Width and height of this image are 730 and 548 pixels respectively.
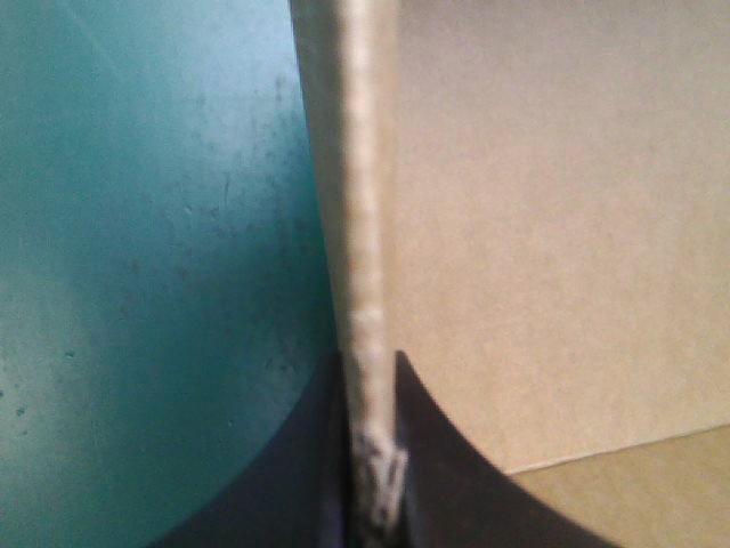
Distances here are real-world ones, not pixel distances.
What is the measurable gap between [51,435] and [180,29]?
16.9cm

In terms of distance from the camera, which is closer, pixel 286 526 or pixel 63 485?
pixel 286 526

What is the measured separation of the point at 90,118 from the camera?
22.3 cm

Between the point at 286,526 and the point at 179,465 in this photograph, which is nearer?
the point at 286,526

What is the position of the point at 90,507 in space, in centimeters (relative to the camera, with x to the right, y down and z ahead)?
(-10.7, 10.4, 22.7)

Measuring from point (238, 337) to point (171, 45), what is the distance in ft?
0.397

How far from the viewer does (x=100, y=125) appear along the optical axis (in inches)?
8.80

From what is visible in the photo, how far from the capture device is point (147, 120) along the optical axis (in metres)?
0.226

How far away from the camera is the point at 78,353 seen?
0.734 feet

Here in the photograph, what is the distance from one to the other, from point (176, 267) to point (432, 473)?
0.178 metres

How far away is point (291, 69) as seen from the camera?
23.5 cm

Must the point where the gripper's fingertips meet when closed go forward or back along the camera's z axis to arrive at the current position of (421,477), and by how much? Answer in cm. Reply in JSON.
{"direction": "back", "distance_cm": 4.7}

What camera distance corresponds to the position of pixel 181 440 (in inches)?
9.08

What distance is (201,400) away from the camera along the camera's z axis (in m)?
0.232

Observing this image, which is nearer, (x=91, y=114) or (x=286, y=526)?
(x=286, y=526)

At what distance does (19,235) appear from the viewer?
0.720 feet

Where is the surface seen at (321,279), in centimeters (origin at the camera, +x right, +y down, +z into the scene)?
(-1.7, 1.4, 23.8)

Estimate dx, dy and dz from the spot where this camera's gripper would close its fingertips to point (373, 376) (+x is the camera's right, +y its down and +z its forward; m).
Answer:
(0.001, -0.007, -0.016)

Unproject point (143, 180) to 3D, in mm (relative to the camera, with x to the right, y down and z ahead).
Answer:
(-87, -26, 226)

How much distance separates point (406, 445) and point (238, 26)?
200 mm

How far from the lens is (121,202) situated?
0.738 ft

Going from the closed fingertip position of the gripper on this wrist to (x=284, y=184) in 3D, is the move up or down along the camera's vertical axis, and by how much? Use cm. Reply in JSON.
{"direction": "up", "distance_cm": 5.7}

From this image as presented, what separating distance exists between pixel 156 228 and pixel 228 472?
0.104 meters

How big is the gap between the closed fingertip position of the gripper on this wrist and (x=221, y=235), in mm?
131
